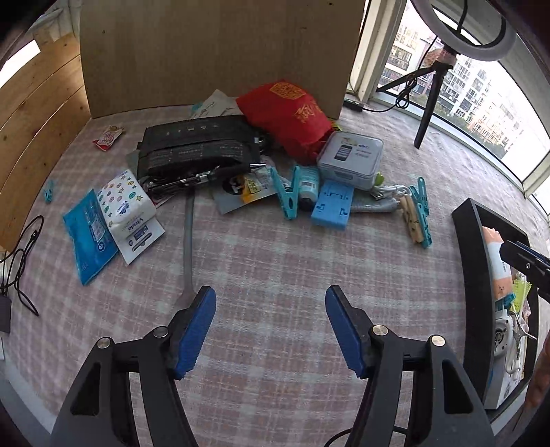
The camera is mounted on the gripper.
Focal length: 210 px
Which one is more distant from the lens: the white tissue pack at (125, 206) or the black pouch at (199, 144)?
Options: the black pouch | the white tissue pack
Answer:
the black pouch
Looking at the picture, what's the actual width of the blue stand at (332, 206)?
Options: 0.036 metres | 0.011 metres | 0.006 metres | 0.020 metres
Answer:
0.036 metres
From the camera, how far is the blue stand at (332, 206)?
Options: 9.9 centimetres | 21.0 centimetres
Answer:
21.0 centimetres
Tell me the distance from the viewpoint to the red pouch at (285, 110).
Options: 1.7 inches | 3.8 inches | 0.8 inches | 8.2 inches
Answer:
8.2 inches
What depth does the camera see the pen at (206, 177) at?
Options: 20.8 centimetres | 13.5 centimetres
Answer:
20.8 centimetres
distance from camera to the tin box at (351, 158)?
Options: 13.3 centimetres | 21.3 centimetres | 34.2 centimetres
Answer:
21.3 centimetres
